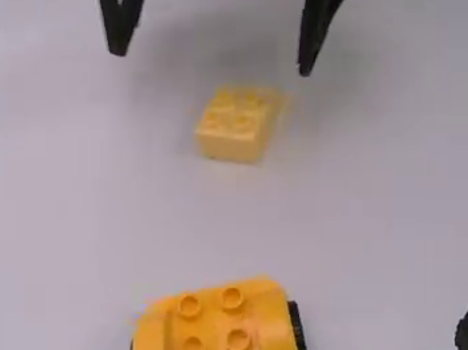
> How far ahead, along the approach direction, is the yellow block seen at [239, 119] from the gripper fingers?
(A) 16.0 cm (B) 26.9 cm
A
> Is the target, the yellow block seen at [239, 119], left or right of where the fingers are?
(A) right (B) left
A
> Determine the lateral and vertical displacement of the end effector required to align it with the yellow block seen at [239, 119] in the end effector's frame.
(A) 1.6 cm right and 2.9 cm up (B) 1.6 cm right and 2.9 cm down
B
